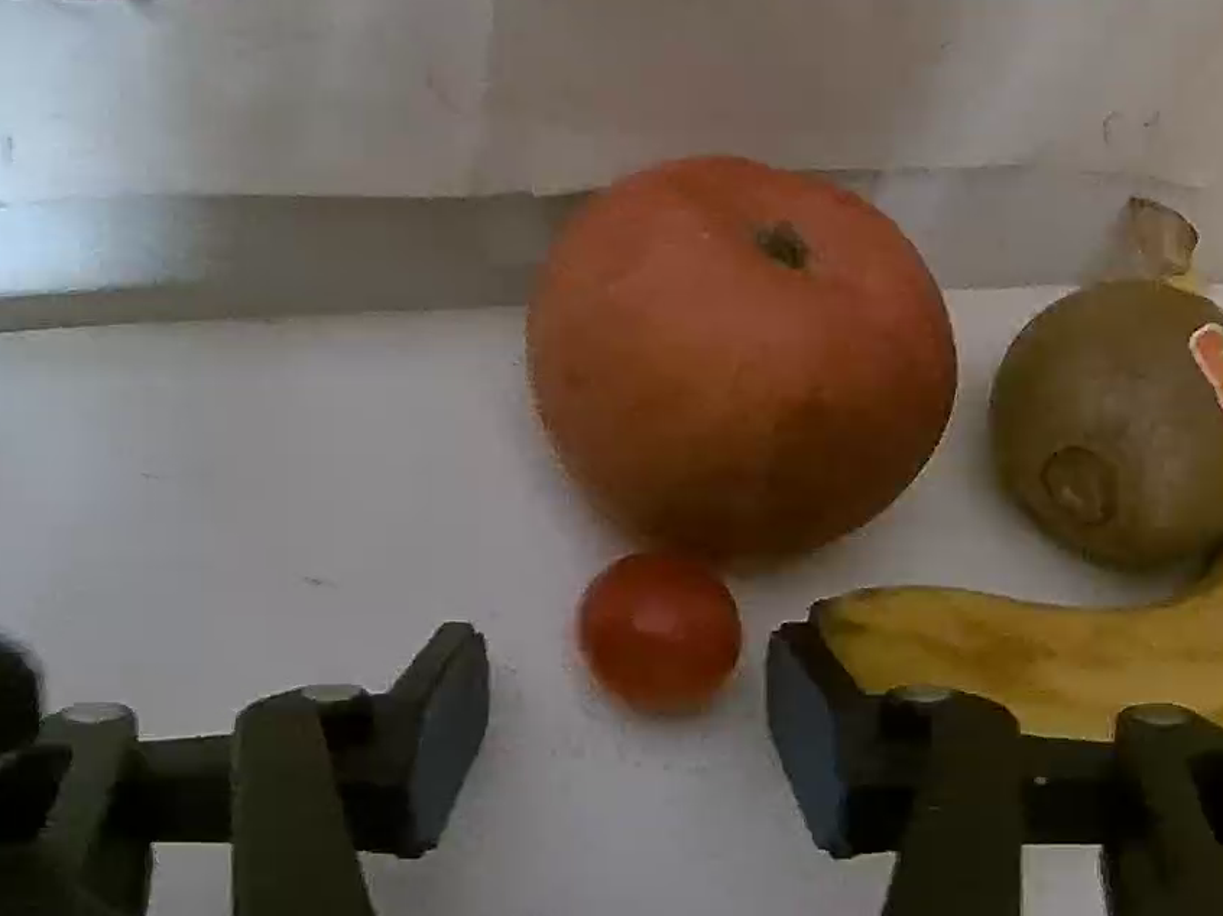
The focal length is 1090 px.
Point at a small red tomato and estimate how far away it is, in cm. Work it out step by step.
Position in the image: (661, 630)
Opposite edges: (578, 633), (740, 633)
Size in the image = 740 − 578 = 162 px
Actual size ≈ 2.5 cm
Distance from the camera = focal length × actual size / size in the image = 1090 × 2.5 / 162 = 16.8 cm
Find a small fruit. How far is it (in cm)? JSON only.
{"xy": [1126, 415], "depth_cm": 17.6}
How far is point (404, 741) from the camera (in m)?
0.09
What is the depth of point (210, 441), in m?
0.19
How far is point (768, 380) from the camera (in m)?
0.15
